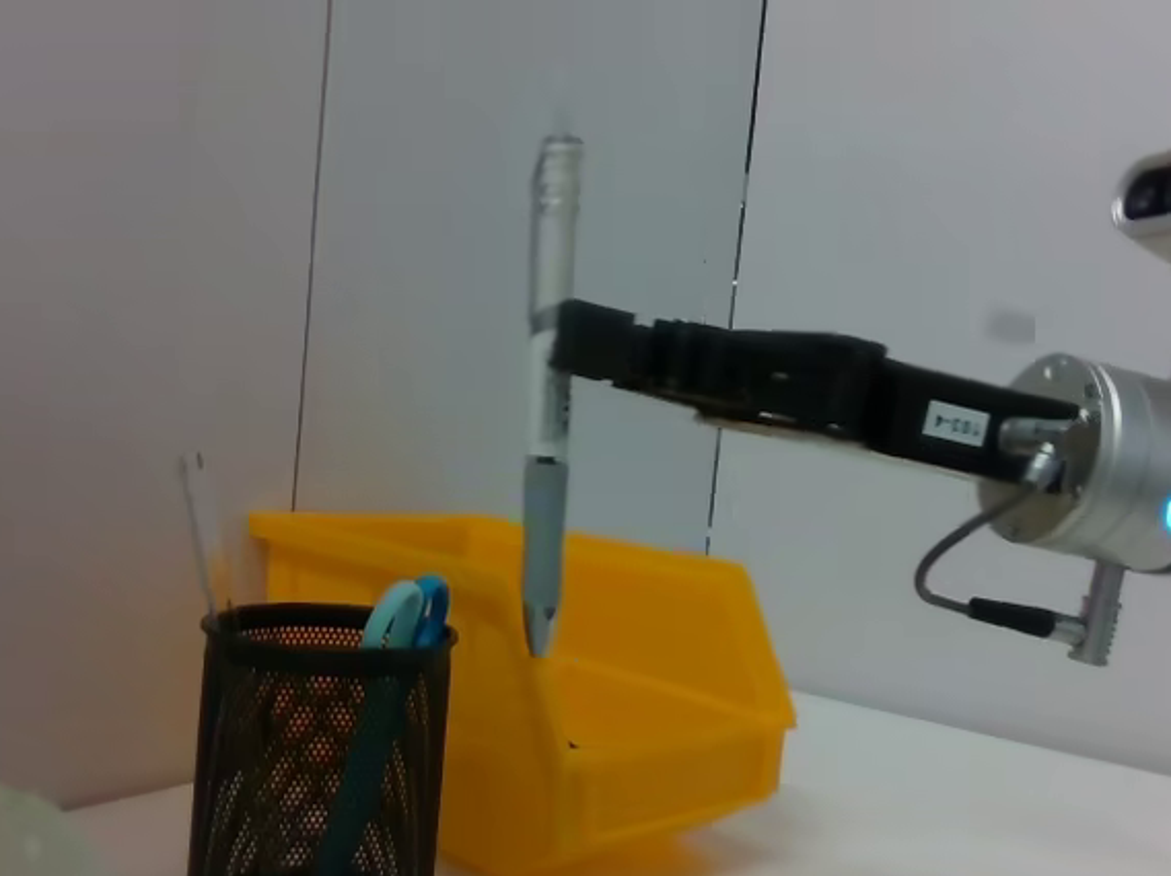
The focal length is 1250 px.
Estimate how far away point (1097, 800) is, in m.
0.680
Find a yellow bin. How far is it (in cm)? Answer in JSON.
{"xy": [641, 683], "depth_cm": 57.4}
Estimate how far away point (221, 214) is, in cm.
54.8
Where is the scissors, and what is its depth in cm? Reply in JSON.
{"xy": [406, 617], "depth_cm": 38.7}
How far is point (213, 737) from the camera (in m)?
0.391
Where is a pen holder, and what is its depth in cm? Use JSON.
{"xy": [320, 731], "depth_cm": 37.7}
